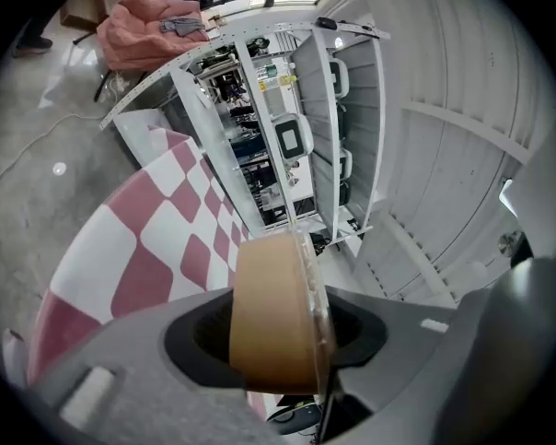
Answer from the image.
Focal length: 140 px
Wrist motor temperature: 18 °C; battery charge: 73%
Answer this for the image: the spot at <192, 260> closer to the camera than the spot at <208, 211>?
yep
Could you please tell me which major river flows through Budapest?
The Danube
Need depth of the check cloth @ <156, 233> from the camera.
The scene depth at the check cloth @ <156, 233> is 0.168 meters.
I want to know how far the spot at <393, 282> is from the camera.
Along the camera's viewing axis, the spot at <393, 282> is 2.943 meters out.
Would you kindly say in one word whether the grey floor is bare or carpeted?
Bare
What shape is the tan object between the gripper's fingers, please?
A rectangular block
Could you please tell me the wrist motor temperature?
18 °C
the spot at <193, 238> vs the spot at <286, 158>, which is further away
Between the spot at <286, 158> and the spot at <193, 238>, the one that lies farther from the camera is the spot at <286, 158>.
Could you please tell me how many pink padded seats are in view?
Just one
